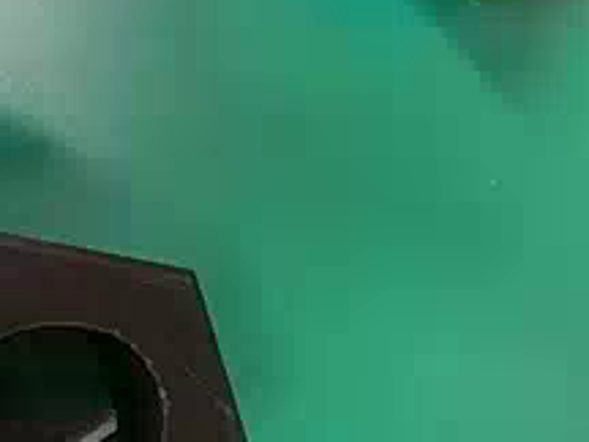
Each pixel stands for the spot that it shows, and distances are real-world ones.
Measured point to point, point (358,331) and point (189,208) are 8 cm apart.
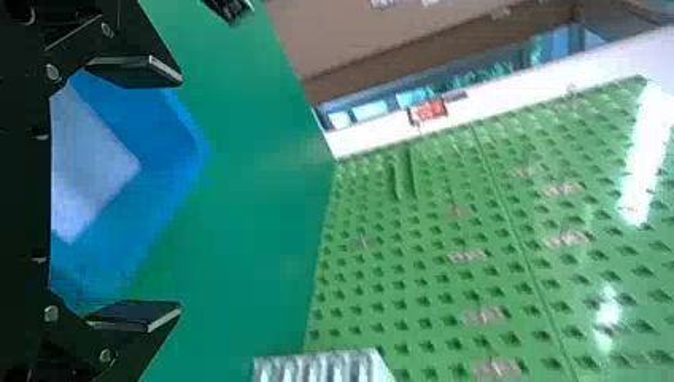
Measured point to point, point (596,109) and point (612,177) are 31 cm apart.
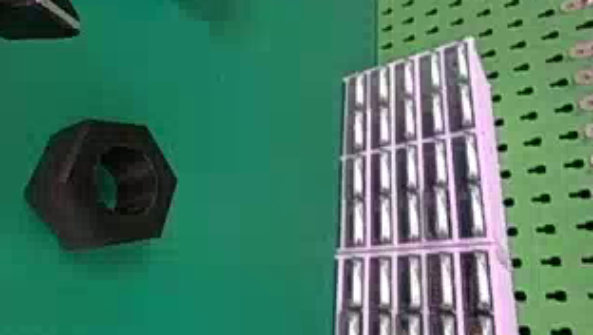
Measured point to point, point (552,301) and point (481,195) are 20 cm apart.
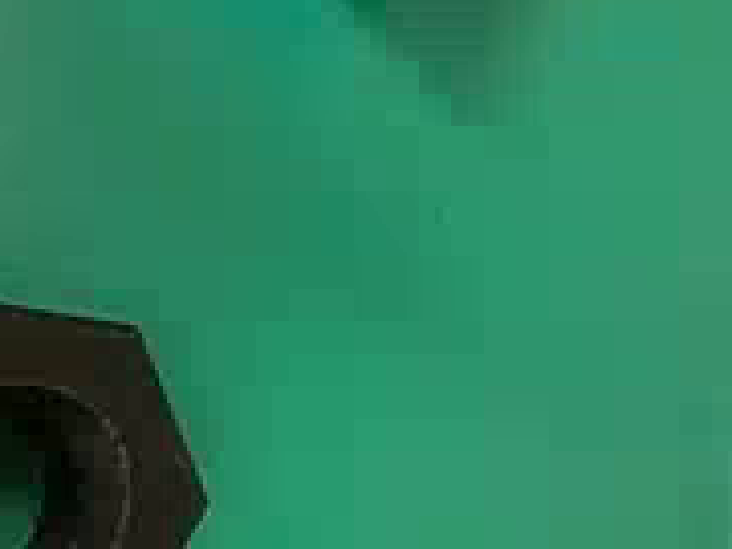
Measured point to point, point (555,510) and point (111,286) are 23 cm apart.
